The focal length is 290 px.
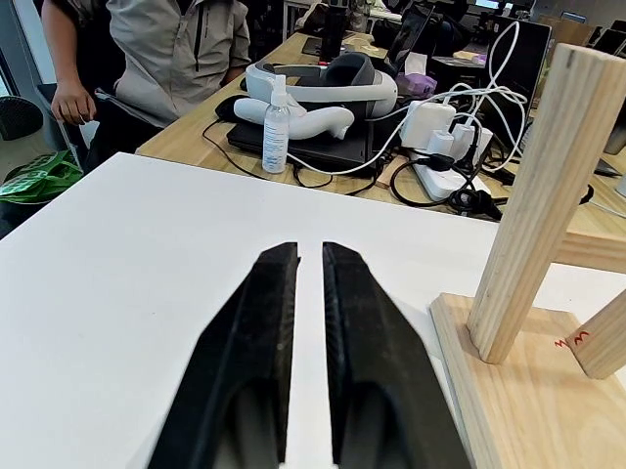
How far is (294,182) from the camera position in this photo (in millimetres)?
466

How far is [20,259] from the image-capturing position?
282mm

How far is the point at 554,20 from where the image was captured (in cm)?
95.4

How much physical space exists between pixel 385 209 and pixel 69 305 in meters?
0.375

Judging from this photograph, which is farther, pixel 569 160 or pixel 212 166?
pixel 212 166

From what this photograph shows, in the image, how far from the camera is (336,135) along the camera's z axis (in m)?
0.527

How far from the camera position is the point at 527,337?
10.22 inches

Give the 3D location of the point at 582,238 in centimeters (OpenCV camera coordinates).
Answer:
(16.9, -0.2, 18.4)

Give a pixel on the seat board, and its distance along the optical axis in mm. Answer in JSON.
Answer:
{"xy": [518, 392], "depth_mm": 222}

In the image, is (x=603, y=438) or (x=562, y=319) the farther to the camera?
(x=562, y=319)

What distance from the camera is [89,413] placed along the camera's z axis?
0.198m

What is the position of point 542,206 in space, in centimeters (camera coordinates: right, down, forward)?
(12.8, -2.0, 16.5)

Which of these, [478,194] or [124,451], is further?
[478,194]

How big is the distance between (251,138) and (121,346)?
37.8 centimetres

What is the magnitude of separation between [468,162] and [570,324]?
1.013 ft

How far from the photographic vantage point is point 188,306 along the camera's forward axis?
26.8 centimetres

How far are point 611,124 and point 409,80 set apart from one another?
2.804ft

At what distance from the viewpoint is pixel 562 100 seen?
14.2 cm
